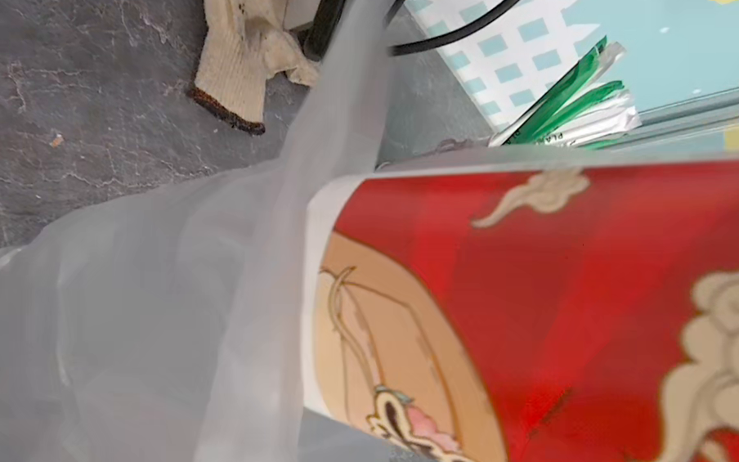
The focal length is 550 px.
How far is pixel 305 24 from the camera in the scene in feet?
1.493

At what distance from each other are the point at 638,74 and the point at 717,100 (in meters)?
0.115

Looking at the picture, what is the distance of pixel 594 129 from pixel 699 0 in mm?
286

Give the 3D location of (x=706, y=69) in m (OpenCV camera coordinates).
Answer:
(0.416, -0.182, 0.822)

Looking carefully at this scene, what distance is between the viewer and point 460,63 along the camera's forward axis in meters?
0.810

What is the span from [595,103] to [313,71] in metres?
0.245

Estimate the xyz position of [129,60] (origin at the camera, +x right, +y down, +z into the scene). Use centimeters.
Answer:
(-14.6, -9.5, 32.8)

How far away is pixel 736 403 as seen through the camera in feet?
0.251

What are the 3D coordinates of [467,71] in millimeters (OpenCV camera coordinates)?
(123, -196, 826)

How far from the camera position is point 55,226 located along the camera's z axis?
259mm

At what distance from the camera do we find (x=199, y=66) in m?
0.371

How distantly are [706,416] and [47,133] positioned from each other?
29.9 centimetres

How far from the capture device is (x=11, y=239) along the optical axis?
248 mm

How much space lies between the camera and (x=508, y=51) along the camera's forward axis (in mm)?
808

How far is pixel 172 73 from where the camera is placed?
0.357 metres

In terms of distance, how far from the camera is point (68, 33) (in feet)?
0.970
